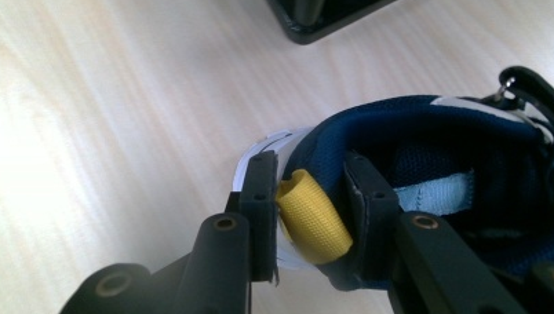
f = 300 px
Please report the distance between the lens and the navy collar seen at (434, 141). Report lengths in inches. roughly 4.7 in
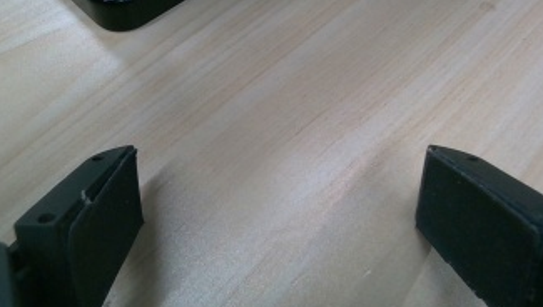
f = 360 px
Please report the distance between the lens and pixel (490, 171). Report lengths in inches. roughly 3.1 in
